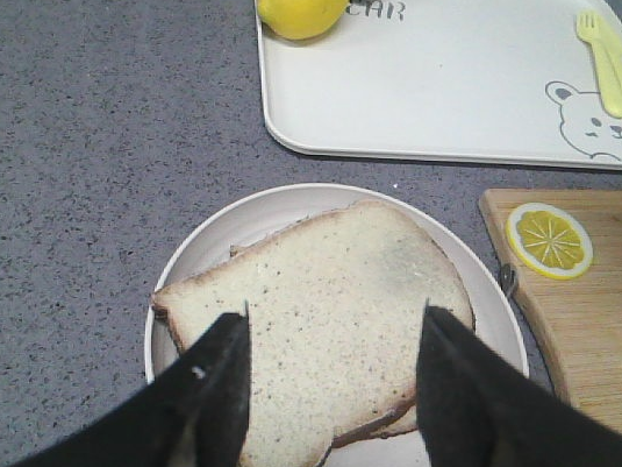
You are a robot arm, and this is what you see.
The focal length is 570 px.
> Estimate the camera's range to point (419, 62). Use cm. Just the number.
49.4
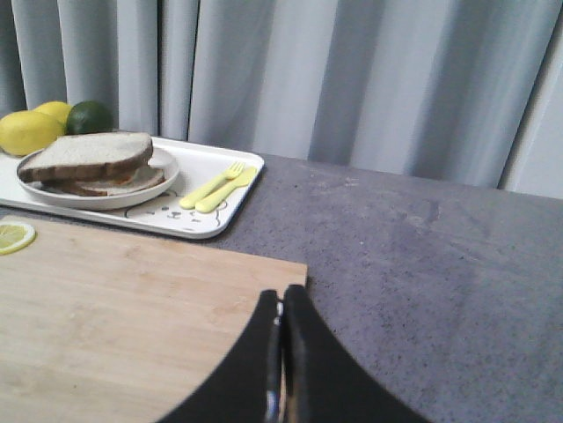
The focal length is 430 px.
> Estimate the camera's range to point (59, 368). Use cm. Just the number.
30.1
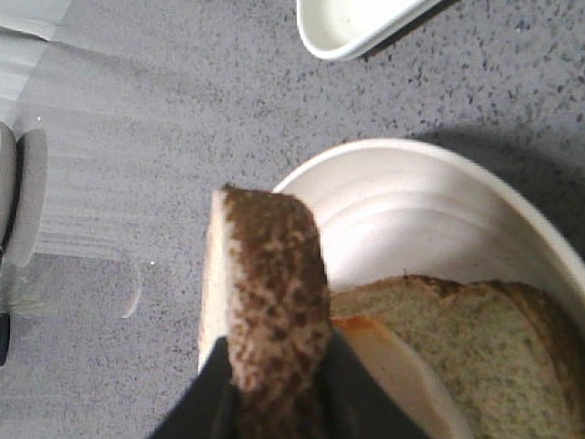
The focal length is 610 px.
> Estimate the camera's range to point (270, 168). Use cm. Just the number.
28.5
